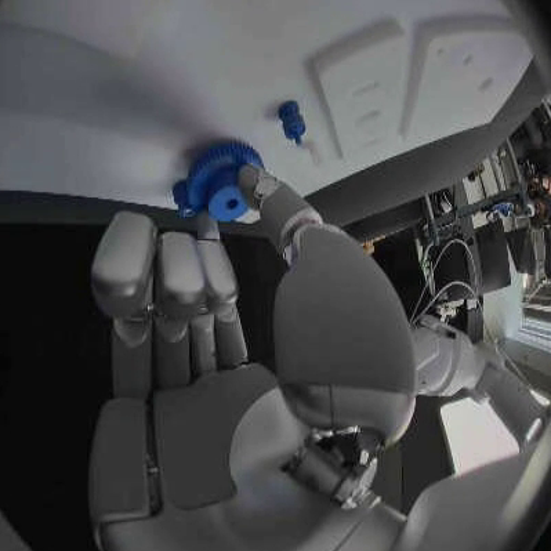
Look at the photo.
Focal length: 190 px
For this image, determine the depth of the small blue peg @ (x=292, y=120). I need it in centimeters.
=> The estimated depth of the small blue peg @ (x=292, y=120) from the camera is 9.4 cm.
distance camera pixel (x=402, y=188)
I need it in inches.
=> The distance between the lens and pixel (x=402, y=188) is 14.0 in.
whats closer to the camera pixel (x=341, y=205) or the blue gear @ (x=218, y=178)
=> Between pixel (x=341, y=205) and the blue gear @ (x=218, y=178), the lens is nearest to the blue gear @ (x=218, y=178).
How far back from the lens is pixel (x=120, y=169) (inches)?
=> Pixel (x=120, y=169) sits 3.5 in from the camera.
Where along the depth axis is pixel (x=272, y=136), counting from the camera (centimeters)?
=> Pixel (x=272, y=136) sits 11.9 cm from the camera.
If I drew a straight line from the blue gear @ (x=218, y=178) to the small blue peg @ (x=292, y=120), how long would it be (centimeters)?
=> The segment joining the blue gear @ (x=218, y=178) and the small blue peg @ (x=292, y=120) has a length of 5.6 cm.
